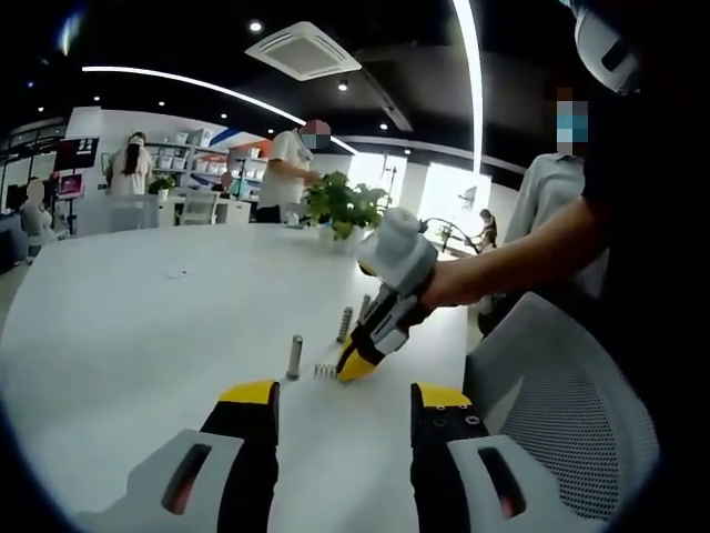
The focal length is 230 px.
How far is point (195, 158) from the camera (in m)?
3.888
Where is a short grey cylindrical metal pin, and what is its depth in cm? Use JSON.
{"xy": [296, 344], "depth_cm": 23.8}
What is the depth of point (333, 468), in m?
0.149
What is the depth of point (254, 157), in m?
4.722
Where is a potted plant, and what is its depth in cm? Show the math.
Location: (346, 210)
Endpoints: (325, 245), (352, 187)
Size in pixels = √((352 − 325)² + (245 − 187)²) = 64 px
True size ≈ 26.0 cm
Depth = focal length × true size ÷ size in pixels = 230 × 26.0 ÷ 64 = 93.4 cm
